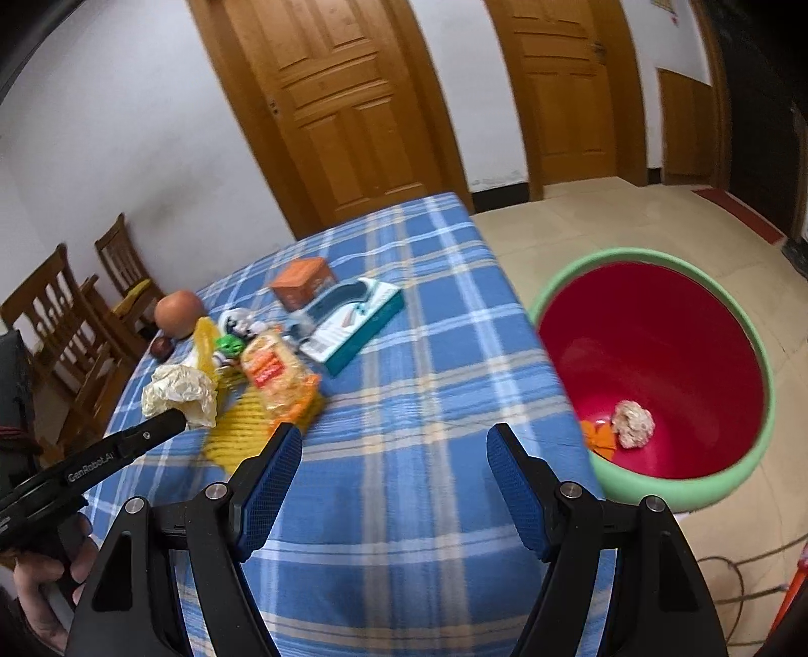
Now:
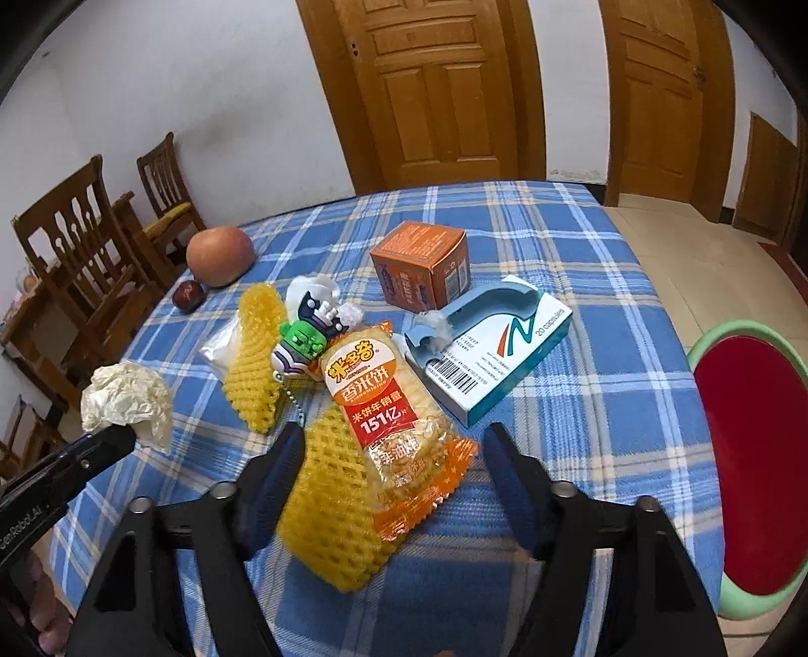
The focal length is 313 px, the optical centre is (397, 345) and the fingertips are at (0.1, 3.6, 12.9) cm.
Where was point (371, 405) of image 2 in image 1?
[262, 368]
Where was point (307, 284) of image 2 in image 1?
[229, 313]
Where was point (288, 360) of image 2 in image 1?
[222, 358]
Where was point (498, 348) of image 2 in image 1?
[342, 323]
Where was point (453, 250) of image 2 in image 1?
[316, 272]
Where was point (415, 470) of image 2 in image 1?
[285, 396]
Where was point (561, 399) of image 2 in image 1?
[396, 347]
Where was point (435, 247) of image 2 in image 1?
[304, 273]
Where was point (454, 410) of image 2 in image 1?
[319, 366]
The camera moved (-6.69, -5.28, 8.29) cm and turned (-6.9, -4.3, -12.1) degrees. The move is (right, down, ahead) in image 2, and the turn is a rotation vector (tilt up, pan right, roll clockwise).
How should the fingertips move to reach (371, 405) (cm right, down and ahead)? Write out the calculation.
Match in image 1: (262, 368)
Lens distortion: small
Without the rotation = (262, 368) rotated by (6.9, 4.3, 12.1) degrees = (291, 305)
Disparity in y = 305 - 405 = -100 px
Pixels from centre = 305 - 345 = -40 px
Depth = (focal length * move down - pixels from centre * move ahead) / disparity = (313 * (-5.28) - (-40) * 8.29) / (-100) = (-1652.64 - (-331.6)) / (-100) = -1321.04 / (-100) = 13.2 cm
Right of the camera = (x - centre x) * depth / focal length = (371 - 397) * 13.2 / 313 = -1.1 cm
Down from the camera = (y - centre y) * depth / focal length = (405 - 345) * 13.2 / 313 = 2.5 cm
Offset = (right, down, depth) - fingertips = (-1.1, 2.5, 13.2) - (0.1, 3.6, 12.9) = (-1.2, -1.1, 0.3) cm
Would closing now pinch that exact spot? maybe
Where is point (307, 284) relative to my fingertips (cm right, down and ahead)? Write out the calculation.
Match in image 1: (229, 313)
Lens distortion: too large to triangulate
Depth ~ 16.7 cm
Right of the camera ~ -5.0 cm
Down from the camera ~ -3.4 cm
Offset = (right, down, depth) - fingertips = (-5.0, -3.4, 16.7) - (0.1, 3.6, 12.9) = (-5.1, -7.0, 3.8) cm
Would closing now pinch that exact spot? no
